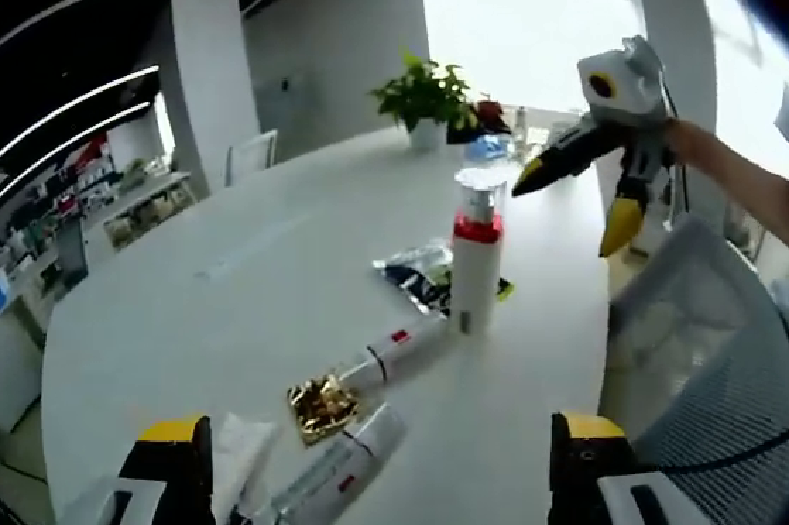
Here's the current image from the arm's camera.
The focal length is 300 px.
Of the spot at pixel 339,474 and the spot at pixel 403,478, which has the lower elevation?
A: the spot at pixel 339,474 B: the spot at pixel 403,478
B
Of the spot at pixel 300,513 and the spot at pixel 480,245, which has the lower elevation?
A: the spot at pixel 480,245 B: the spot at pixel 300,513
B
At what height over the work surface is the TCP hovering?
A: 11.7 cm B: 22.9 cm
A
